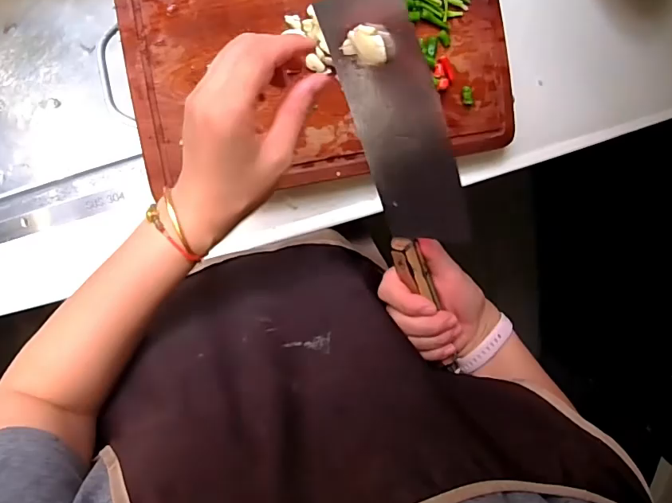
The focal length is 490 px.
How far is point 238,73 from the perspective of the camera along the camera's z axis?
0.263 m

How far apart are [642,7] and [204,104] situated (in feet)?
2.196

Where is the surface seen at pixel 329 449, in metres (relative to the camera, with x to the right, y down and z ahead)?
(0.000, 0.105, 0.246)

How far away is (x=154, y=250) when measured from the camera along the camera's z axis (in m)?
0.302

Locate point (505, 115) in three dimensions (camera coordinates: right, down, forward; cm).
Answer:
(19.5, -14.8, 51.9)

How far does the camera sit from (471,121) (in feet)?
1.662

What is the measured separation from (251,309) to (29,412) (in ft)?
0.600

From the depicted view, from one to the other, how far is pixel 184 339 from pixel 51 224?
252 millimetres

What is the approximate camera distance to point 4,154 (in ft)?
1.909

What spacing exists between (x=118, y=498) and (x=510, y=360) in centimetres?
33.1

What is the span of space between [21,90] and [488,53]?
0.619 m

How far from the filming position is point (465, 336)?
16.11 inches

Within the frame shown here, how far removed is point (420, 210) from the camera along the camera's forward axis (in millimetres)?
366

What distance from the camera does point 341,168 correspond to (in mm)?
490

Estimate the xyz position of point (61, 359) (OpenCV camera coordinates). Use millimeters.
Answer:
(-178, 76, 283)

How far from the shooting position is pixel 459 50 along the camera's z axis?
1.572ft

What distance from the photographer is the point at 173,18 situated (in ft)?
1.308
